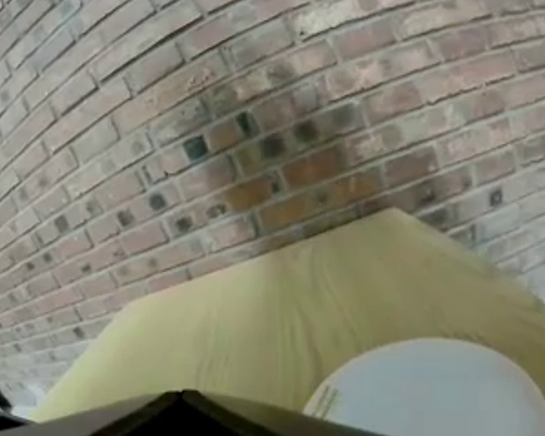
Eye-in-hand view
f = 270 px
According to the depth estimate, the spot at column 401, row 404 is 16.4 cm from the camera.
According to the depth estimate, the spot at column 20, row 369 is 65.7 cm from the camera.
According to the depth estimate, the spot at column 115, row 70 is 45.3 cm from the camera.
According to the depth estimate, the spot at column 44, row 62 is 43.1 cm from the camera.
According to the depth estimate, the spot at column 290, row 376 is 22.7 cm from the camera.
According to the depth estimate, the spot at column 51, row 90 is 44.8 cm from the camera.
